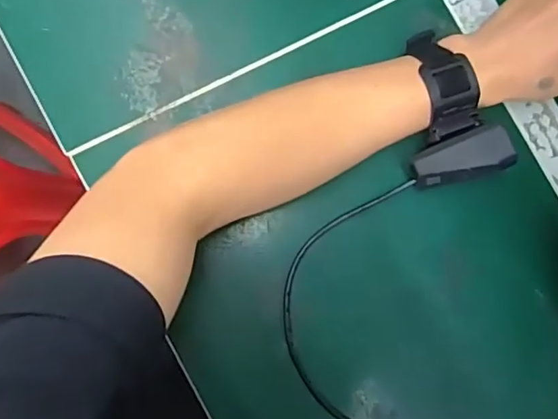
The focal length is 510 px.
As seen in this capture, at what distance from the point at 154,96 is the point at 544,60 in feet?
0.903

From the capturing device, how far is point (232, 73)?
0.370 metres

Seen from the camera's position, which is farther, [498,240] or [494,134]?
[498,240]

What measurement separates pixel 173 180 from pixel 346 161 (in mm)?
110

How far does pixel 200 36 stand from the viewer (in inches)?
14.70

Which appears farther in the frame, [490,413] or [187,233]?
[490,413]

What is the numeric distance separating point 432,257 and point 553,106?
155 mm

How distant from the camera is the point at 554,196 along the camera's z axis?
37.4cm

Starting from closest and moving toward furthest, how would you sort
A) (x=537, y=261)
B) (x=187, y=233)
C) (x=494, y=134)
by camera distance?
(x=187, y=233) < (x=494, y=134) < (x=537, y=261)

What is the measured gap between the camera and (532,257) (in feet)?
1.202

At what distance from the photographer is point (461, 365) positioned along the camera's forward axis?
0.378m

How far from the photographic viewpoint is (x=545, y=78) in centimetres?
32.8

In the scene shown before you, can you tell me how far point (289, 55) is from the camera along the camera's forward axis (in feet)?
1.215

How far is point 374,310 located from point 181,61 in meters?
0.229

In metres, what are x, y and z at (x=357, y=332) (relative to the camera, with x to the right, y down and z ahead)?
(0.059, 0.088, 0.373)

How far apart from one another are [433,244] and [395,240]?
3.1cm

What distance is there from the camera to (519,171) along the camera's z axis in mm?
374

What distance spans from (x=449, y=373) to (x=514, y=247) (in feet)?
0.349

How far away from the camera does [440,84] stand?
32.1cm

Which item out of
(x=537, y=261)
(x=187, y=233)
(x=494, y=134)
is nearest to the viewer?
(x=187, y=233)

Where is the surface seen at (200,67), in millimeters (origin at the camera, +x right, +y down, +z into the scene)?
(-54, -104, 372)

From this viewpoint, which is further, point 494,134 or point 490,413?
point 490,413

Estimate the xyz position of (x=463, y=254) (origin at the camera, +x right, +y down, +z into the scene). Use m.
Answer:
(0.142, 0.034, 0.378)
